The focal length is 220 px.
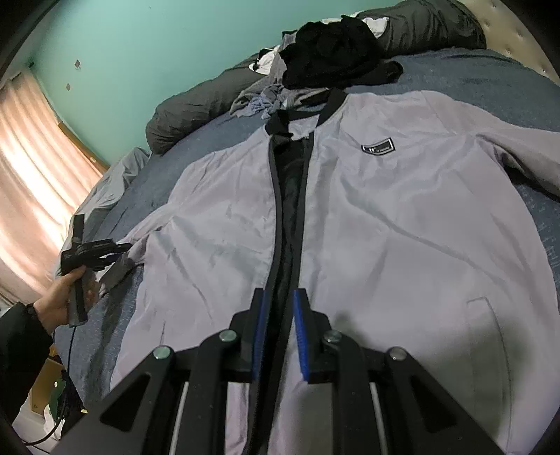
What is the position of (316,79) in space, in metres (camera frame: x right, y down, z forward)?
(0.101, -0.418, 0.438)

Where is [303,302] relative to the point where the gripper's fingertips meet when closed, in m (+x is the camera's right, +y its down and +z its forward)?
(0.012, -0.005, -0.022)

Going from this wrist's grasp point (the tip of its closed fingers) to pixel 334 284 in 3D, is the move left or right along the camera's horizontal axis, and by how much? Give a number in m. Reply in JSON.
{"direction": "right", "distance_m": 0.041}

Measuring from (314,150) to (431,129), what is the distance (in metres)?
0.165

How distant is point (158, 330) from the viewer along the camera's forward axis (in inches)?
8.40

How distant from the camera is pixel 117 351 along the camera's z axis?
0.835ft

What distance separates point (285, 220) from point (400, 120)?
20.9cm

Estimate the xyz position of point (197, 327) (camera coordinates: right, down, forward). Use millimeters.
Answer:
(-79, 85, 189)

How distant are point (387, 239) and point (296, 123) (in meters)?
0.328

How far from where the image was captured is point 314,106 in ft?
1.401

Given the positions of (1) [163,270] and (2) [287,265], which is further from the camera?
(1) [163,270]

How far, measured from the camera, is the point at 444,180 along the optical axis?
143 mm

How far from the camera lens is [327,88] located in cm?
43.8

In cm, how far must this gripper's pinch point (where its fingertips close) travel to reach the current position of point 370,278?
6.6

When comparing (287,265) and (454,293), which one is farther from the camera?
(287,265)

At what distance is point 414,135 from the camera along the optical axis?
0.642ft

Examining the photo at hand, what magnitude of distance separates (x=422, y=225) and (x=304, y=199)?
12.5 centimetres

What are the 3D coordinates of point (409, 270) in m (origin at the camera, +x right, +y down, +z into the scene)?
(0.092, 0.021, 0.129)

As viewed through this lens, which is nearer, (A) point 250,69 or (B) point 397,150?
(B) point 397,150

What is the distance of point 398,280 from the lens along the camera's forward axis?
0.129 metres

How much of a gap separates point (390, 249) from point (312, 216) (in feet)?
0.277

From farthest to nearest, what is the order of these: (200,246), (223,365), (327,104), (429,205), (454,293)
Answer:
(327,104), (200,246), (429,205), (454,293), (223,365)

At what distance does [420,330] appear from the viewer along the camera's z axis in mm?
99

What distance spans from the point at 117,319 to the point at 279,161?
1.361 feet

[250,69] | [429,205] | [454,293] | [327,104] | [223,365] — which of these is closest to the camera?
[223,365]

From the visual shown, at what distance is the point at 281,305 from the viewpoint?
167mm

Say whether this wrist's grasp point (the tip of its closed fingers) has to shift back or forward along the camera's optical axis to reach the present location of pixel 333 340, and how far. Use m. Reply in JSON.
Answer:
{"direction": "back", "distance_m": 0.051}
